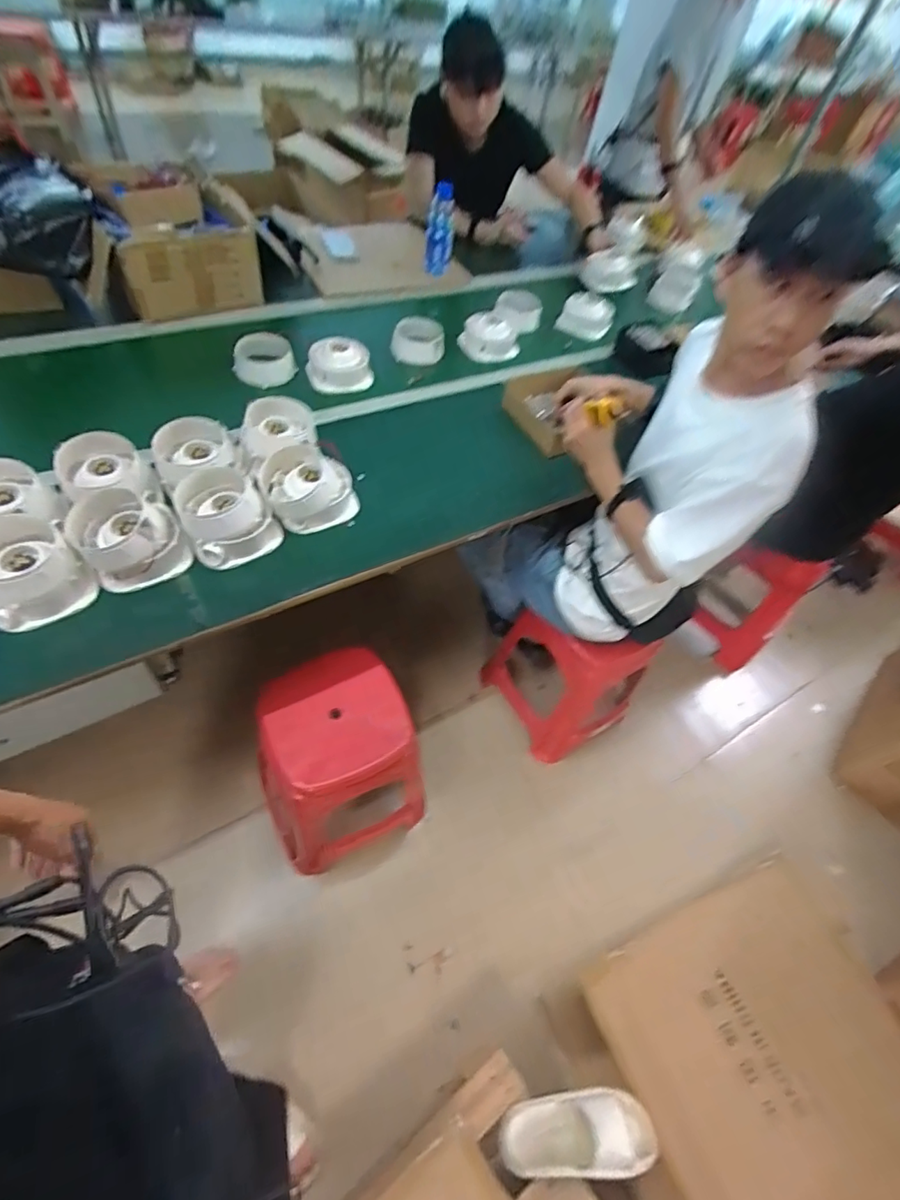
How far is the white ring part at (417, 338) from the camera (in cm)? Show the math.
Edges: (390, 341), (445, 341)
True size ≈ 13.3 cm
Size in the image = 445 − 390 = 55 px
Focal length ≈ 540 px
Depth = focal length × true size / size in the image = 540 × 13.3 / 55 = 130.6 cm
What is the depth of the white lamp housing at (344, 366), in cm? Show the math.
Edges: (305, 371), (373, 371)
True size ≈ 15.5 cm
Size in the image = 373 − 305 = 68 px
Depth = focal length × true size / size in the image = 540 × 15.5 / 68 = 123.1 cm
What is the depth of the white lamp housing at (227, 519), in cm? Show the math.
Edges: (205, 468), (248, 563)
True size ≈ 17.1 cm
Size in the image = √((248 − 205)² + (563 − 468)²) = 104 px
Depth = focal length × true size / size in the image = 540 × 17.1 / 104 = 88.8 cm
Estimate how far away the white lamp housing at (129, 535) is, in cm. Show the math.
Edges: (103, 489), (152, 586)
True size ≈ 16.8 cm
Size in the image = √((152 − 103)² + (586 − 489)²) = 109 px
Depth = focal length × true size / size in the image = 540 × 16.8 / 109 = 83.2 cm
